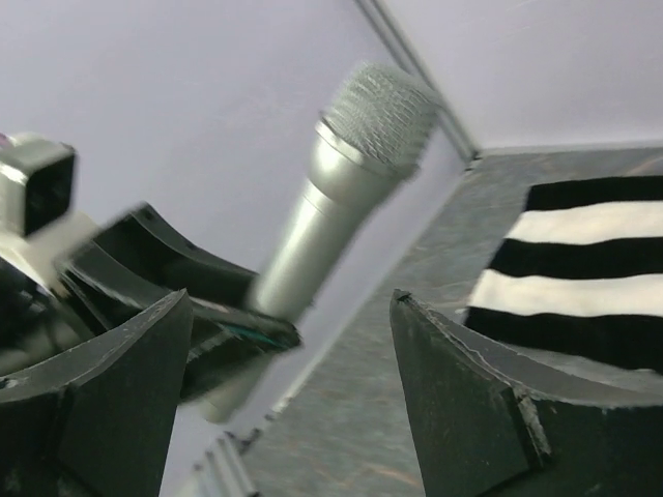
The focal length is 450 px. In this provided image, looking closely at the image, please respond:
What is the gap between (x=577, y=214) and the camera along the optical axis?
58.9 centimetres

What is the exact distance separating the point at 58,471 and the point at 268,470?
0.67m

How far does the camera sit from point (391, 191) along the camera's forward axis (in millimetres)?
193

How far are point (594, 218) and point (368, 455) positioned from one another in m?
0.40

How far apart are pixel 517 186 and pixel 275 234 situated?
406 millimetres

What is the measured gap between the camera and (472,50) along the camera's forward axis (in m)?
0.74

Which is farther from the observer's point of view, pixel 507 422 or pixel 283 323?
pixel 283 323

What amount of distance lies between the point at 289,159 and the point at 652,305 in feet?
1.75

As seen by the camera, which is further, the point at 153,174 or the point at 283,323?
the point at 153,174

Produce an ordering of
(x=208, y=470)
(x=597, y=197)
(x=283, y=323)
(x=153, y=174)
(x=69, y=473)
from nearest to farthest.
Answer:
1. (x=69, y=473)
2. (x=283, y=323)
3. (x=597, y=197)
4. (x=153, y=174)
5. (x=208, y=470)

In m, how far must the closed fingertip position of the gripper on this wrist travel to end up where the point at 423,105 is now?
0.09

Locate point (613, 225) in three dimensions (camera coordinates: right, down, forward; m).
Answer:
(0.324, -0.027, 0.542)

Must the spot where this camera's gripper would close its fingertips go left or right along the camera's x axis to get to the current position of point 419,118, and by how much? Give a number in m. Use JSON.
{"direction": "right", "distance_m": 0.048}

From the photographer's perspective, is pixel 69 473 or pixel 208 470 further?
pixel 208 470

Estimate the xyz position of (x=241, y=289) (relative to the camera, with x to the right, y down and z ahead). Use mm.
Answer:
(-52, 24, 258)

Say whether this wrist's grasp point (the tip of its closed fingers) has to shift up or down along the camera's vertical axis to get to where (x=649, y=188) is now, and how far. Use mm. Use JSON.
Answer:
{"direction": "up", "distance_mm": 85}

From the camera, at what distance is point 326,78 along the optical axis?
2.536ft

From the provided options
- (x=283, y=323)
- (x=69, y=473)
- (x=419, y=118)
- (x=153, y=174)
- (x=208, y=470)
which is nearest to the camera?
(x=69, y=473)

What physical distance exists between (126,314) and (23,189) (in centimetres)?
7.4

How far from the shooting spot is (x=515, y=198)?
0.73m

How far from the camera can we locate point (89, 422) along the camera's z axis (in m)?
0.07

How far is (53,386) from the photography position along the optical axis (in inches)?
2.72

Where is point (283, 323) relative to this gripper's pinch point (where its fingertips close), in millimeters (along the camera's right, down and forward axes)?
(-11, 21, 79)

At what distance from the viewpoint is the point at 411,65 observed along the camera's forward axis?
0.83 m

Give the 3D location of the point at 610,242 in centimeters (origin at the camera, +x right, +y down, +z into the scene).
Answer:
(31.4, -0.6, 53.0)

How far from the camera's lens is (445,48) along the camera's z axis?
77.0 cm

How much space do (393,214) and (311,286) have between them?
680mm
